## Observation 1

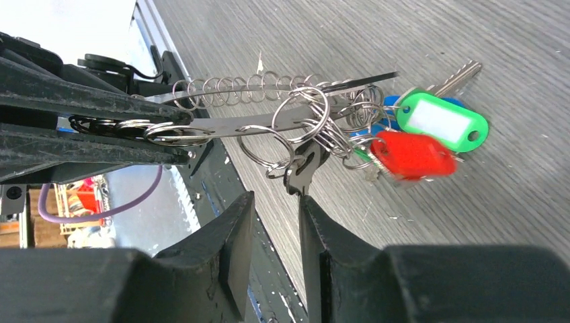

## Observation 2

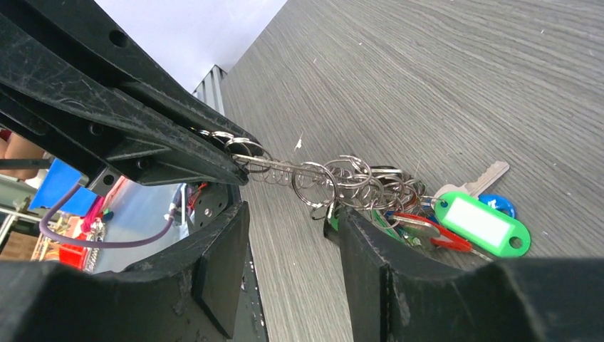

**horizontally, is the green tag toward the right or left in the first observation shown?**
Right.

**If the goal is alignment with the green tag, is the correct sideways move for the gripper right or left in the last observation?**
Right.

